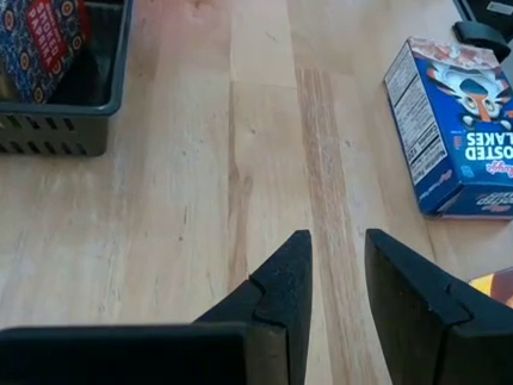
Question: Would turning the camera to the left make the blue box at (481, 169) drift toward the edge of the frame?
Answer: yes

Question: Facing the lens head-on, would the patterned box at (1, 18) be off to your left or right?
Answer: right

